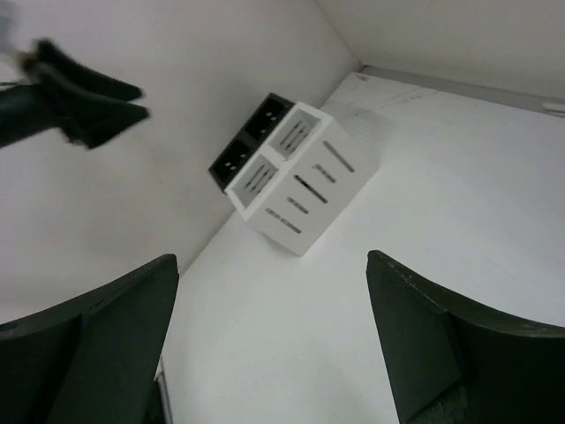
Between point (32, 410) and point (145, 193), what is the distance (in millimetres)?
668

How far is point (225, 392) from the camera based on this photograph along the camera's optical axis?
1.758 feet

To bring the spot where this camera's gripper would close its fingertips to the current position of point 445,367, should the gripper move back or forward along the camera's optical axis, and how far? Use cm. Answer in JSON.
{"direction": "back", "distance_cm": 7.2}

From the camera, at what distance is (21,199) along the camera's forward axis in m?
0.600

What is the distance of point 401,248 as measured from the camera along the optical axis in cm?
45.3

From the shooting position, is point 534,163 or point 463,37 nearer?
point 534,163

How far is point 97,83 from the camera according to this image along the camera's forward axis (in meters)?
0.445

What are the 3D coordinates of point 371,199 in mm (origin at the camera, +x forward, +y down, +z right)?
(529, -23, 131)

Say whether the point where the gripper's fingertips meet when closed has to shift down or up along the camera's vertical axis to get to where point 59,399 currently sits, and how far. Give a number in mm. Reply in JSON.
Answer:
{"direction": "down", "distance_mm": 19}

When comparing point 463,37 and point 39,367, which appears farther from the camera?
point 463,37

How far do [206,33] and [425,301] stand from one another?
64.0cm

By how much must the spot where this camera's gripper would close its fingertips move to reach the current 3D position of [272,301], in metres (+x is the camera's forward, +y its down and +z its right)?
(0.415, 0.121, -0.014)

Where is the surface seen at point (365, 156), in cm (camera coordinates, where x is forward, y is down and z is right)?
(52.6, -8.7, 12.3)

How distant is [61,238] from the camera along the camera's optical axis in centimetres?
66.0

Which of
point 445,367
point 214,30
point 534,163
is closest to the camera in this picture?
point 445,367

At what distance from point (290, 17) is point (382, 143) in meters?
0.306

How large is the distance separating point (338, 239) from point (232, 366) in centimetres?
26.2

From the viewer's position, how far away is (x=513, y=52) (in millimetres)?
414

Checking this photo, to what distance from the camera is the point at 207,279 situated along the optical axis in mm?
718

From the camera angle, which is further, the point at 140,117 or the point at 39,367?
the point at 140,117

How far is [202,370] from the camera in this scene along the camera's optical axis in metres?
0.596

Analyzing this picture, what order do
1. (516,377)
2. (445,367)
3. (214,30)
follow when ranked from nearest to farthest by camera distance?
(516,377)
(445,367)
(214,30)

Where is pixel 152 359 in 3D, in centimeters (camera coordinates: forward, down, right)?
(12.0, 5.0, -4.6)

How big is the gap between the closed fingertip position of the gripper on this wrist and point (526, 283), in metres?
0.315

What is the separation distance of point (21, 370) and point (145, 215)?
69.2 centimetres

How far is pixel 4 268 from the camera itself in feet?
2.104

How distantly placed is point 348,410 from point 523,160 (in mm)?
353
